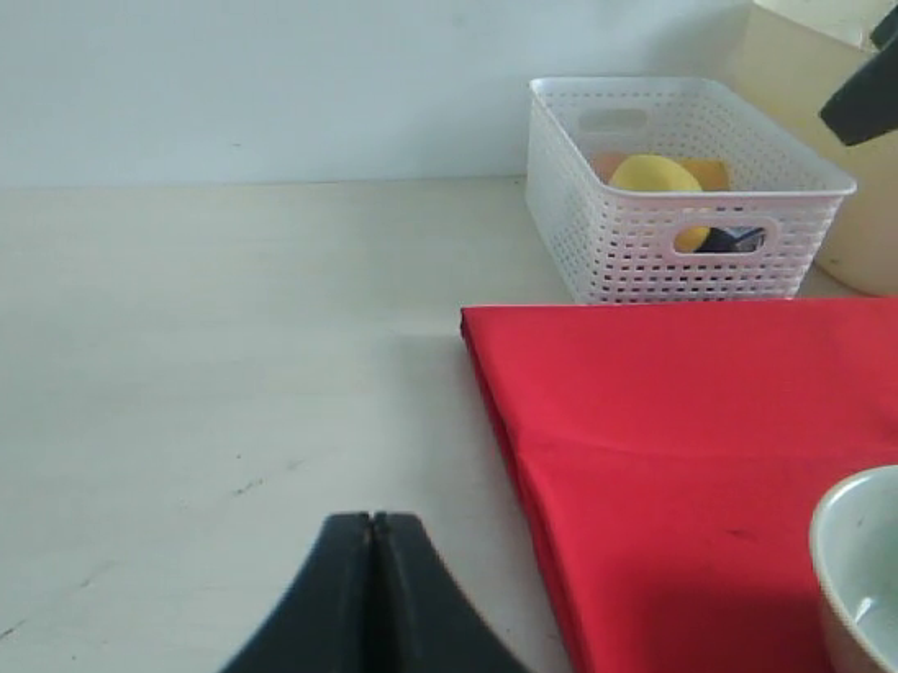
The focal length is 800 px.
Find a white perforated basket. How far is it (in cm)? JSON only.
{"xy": [608, 236], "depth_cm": 46.6}
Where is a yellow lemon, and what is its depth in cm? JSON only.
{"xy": [641, 172], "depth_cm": 49.5}
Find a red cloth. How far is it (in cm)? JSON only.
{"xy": [674, 434], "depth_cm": 39.5}
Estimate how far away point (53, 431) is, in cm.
41.3
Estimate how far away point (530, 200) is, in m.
0.63
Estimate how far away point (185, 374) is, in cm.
45.4
